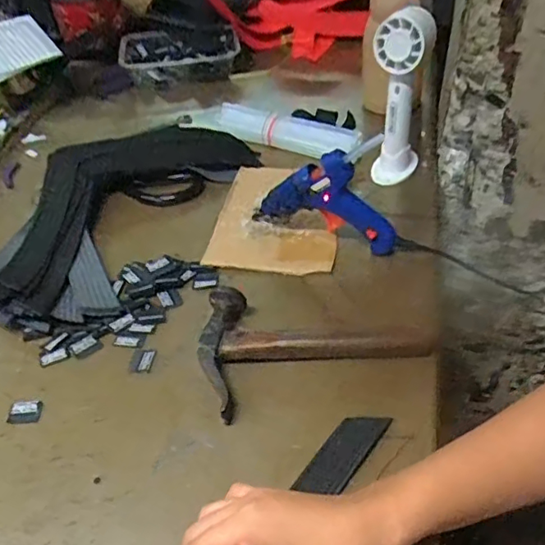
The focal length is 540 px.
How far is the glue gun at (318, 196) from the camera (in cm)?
51.1
